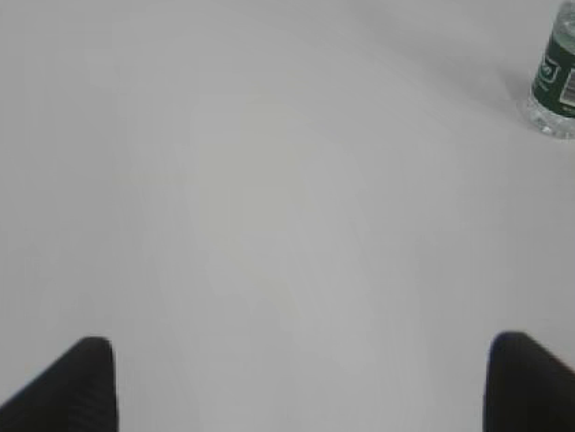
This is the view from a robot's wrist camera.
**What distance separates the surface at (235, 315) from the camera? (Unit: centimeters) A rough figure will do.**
Estimated at 41 centimeters.

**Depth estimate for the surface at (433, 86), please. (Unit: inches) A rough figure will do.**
Roughly 22 inches.

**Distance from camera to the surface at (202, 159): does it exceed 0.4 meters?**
yes

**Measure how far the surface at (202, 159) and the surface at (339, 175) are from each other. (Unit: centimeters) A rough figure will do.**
Best guess: 10 centimeters.

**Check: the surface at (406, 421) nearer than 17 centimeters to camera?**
no

